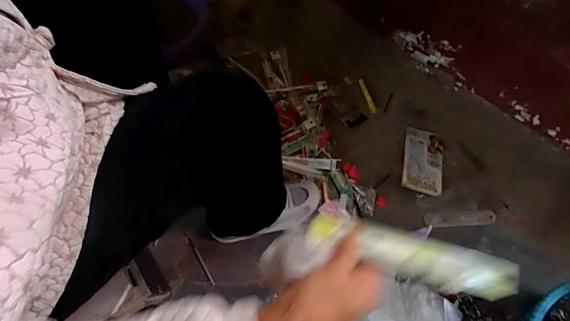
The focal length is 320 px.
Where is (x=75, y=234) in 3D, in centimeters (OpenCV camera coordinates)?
(-18.8, 6.6, 28.5)

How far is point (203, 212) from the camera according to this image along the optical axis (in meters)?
0.698

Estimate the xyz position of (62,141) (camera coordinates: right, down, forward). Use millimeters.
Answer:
(-154, -13, 220)

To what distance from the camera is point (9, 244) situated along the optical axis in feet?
0.520

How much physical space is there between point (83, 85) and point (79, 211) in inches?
4.54

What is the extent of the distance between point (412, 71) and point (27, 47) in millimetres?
918

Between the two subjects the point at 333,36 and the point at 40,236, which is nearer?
the point at 40,236

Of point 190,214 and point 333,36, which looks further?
point 333,36

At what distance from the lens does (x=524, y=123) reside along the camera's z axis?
87.2 centimetres

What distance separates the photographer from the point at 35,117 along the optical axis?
219 mm

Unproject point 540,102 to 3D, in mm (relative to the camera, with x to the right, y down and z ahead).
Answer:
(654, -149, 812)

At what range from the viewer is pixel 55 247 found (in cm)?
28.0

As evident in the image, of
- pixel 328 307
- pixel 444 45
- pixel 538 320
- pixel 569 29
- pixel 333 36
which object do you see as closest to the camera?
pixel 328 307

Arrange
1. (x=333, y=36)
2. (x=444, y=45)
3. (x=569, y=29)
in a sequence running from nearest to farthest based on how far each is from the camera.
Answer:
(x=569, y=29)
(x=444, y=45)
(x=333, y=36)

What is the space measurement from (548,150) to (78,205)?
3.432ft

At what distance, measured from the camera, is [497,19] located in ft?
2.440

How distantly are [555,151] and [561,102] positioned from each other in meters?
0.137

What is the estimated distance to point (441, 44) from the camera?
859 mm

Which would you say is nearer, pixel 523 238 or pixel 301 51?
pixel 523 238

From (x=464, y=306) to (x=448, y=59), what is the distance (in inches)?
24.66

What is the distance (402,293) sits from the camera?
0.666 meters

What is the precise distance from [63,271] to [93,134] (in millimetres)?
128

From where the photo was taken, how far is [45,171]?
0.195m
